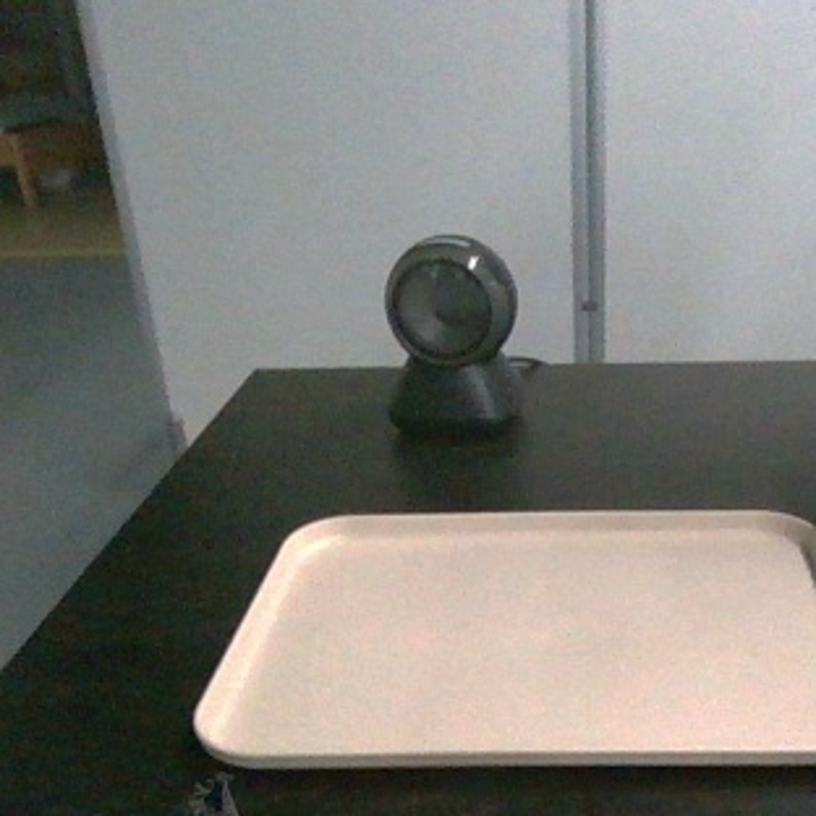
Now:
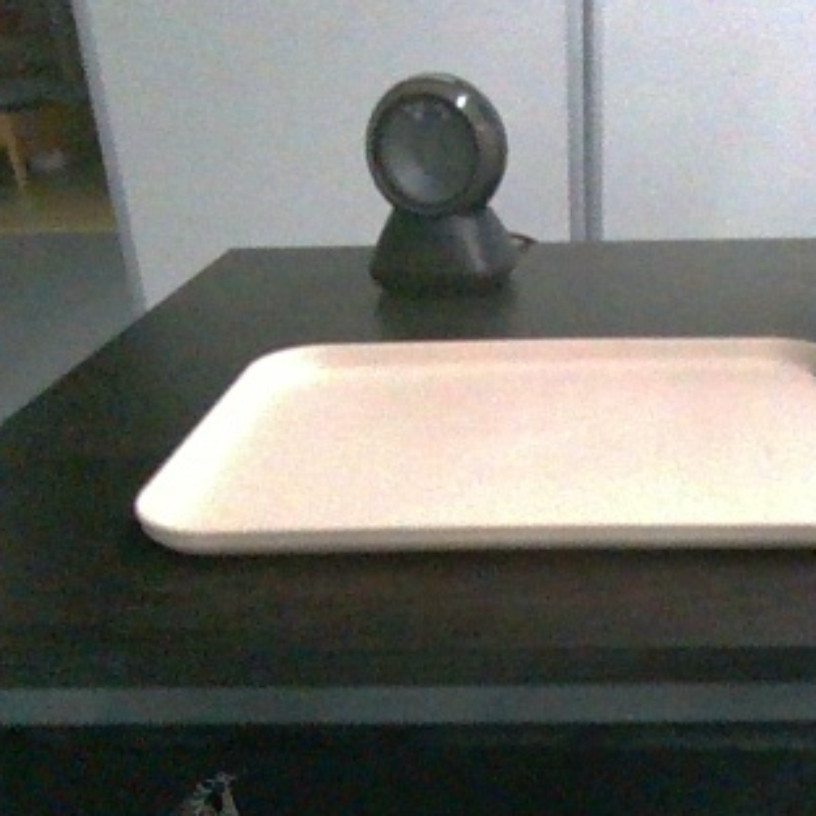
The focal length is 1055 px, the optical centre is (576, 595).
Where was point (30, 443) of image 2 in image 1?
[89, 623]
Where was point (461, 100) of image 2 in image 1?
[472, 263]
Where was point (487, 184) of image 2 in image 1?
[499, 336]
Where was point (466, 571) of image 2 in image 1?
[489, 787]
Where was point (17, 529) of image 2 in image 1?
[88, 731]
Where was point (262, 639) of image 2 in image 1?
out of view
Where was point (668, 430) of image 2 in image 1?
[666, 616]
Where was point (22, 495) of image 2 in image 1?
[89, 689]
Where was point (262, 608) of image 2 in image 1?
out of view
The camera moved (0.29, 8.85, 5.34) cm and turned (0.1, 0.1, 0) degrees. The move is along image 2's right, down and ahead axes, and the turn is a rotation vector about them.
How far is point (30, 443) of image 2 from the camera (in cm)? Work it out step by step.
Match in image 1: (89, 623)
Lens distortion: small
Corrected for the turn = (89, 623) rotated by (-0.1, -0.1, 0) degrees = (87, 625)
Disparity in y = 625 − 443 = 182 px
Pixels from centre = 625 − 595 = 30 px
Depth = (focal length × move down − pixels from centre × move ahead) / disparity = (1055 × 8.85 − 30 × 5.34) / 182 = (9336.75 − 160.2) / 182 = 9176.55 / 182 = 50.4 cm
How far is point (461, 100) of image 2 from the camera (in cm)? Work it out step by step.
Match in image 1: (472, 263)
Lens distortion: small
Corrected for the turn = (472, 263) rotated by (-0.1, -0.1, 0) degrees = (470, 265)
Disparity in y = 265 − 100 = 165 px
Pixels from centre = 265 − 595 = -330 px
Depth = (focal length × move down − pixels from centre × move ahead) / disparity = (1055 × 8.85 − (-330) × 5.34) / 165 = (9336.75 − (-1762.2)) / 165 = 11098.95 / 165 = 67.3 cm
